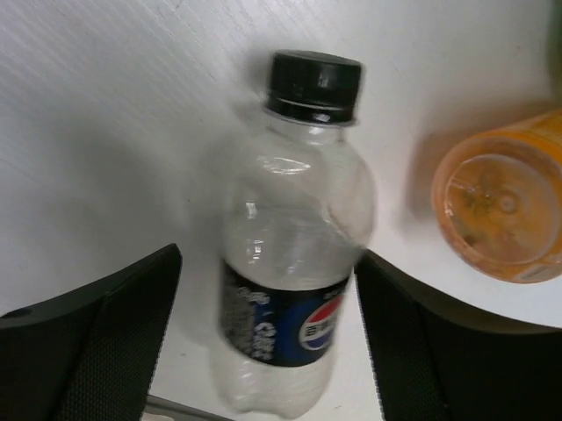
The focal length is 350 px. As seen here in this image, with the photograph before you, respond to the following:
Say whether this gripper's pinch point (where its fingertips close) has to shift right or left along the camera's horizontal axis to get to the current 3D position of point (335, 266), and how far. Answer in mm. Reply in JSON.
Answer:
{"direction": "right", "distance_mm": 25}

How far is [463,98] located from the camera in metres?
0.16

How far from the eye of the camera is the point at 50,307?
3.27 inches

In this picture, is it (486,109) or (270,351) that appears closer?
(270,351)

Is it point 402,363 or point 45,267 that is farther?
point 45,267

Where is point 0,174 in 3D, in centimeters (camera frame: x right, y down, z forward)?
(-10.4, -1.5, 12.5)

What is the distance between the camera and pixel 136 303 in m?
0.11

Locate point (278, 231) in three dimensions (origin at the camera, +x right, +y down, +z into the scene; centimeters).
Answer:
(-0.1, 0.5, 11.1)

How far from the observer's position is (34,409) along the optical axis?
0.07 m

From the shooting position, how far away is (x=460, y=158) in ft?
0.47

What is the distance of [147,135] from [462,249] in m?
0.15

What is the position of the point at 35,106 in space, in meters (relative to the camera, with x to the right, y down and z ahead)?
(-0.084, -0.037, 0.116)

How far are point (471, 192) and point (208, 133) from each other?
114mm

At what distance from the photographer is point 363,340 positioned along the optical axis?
24.5 cm

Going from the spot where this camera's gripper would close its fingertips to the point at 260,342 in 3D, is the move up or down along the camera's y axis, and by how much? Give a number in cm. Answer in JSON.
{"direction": "down", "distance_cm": 2.9}

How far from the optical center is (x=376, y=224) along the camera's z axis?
187mm

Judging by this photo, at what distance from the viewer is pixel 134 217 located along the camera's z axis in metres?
0.15

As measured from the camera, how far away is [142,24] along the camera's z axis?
4.38 inches

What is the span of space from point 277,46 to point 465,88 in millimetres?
90

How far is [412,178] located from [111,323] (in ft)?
0.49

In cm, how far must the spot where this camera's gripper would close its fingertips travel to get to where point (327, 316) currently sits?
3.9

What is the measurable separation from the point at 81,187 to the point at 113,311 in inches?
2.55

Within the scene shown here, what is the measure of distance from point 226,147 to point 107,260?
0.08 m

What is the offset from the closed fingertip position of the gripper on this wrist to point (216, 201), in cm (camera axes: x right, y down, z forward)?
(-2.3, -2.3, 0.5)

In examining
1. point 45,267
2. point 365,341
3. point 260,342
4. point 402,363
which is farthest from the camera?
point 365,341

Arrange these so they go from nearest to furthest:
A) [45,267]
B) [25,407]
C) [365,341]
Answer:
[25,407] → [45,267] → [365,341]
